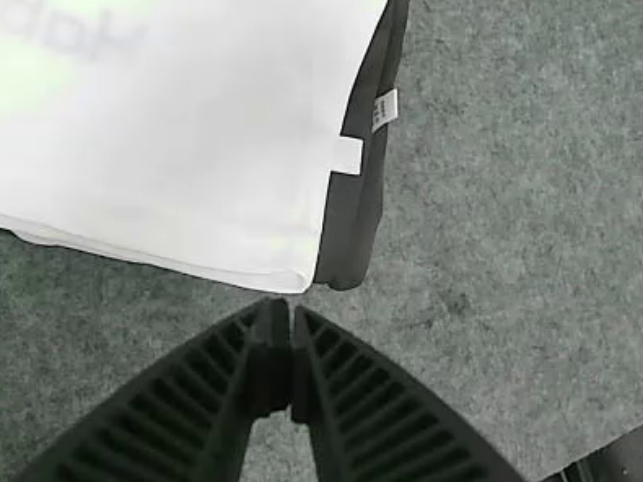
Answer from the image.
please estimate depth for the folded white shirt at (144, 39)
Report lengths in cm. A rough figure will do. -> I'd say 26 centimeters.
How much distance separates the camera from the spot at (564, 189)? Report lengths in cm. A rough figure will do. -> 40 centimeters.
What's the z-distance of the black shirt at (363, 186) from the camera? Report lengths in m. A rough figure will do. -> I'd estimate 0.29 meters.
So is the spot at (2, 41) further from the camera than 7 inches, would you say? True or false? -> True.
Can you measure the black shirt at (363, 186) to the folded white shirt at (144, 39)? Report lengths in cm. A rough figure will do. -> Around 10 centimeters.
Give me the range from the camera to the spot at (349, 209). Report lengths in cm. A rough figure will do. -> 28 centimeters or so.
